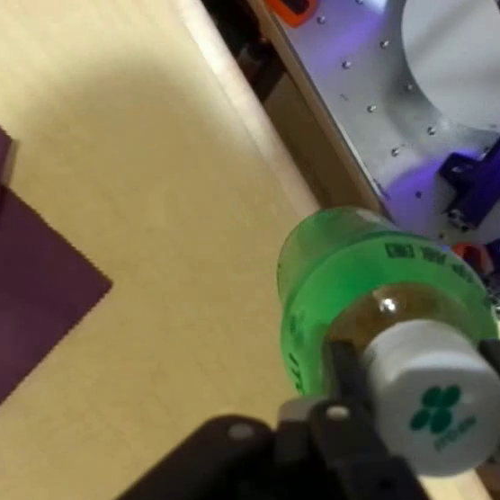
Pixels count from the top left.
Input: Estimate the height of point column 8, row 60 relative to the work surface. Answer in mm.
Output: 0 mm.
